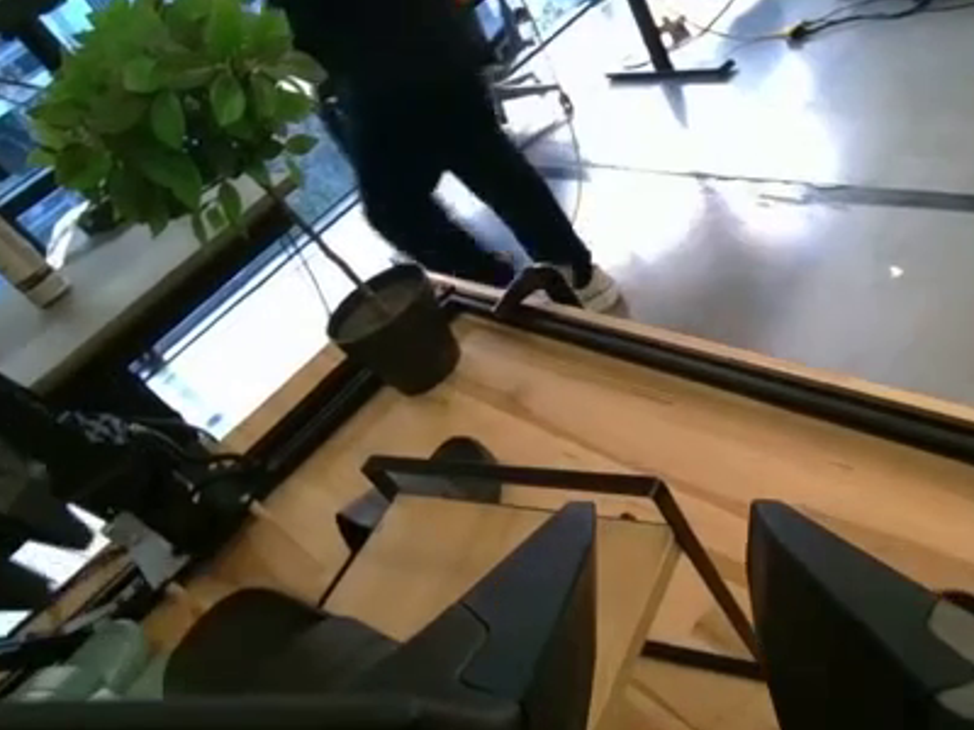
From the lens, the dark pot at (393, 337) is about 77.6 centimeters away.
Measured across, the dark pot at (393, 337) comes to 11.4 centimeters.
